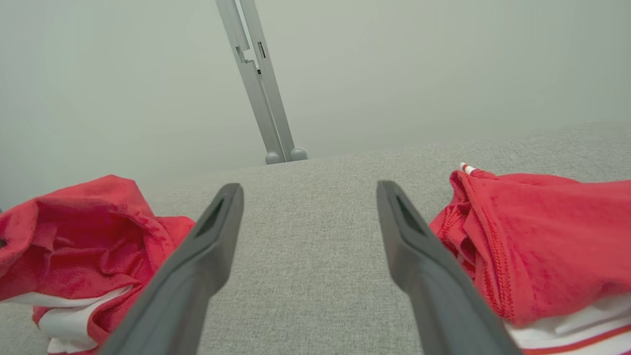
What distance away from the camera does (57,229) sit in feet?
0.784

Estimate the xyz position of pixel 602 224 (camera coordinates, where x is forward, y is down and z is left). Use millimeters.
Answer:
(217, 30, -180)

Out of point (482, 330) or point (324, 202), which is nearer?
point (482, 330)

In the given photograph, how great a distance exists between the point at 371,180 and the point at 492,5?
480mm

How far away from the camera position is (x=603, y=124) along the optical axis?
411mm

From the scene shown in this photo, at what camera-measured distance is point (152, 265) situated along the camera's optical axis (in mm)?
273

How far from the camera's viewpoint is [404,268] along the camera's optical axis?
0.088 m

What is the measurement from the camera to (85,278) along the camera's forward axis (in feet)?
0.818

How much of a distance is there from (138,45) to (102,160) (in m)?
0.373

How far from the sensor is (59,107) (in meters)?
0.844

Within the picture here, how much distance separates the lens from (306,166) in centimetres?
47.0

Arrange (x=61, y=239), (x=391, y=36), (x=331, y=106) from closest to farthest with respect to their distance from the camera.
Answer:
1. (x=61, y=239)
2. (x=391, y=36)
3. (x=331, y=106)

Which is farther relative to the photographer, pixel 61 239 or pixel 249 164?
pixel 249 164

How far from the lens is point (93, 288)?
0.812ft

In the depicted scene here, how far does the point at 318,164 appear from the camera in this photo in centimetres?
46.6

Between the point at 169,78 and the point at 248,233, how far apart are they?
58.9 centimetres

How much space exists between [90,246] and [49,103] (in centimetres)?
82.2

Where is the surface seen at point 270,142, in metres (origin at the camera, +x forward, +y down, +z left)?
(0.837, -0.087, 0.112)

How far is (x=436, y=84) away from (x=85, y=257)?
678 millimetres

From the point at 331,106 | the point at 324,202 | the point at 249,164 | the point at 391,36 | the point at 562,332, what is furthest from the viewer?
the point at 249,164

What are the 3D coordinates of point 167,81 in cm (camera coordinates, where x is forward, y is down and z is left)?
(77.8, -22.9, 35.3)

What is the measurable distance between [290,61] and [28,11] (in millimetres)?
631

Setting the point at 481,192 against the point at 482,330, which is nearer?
the point at 482,330
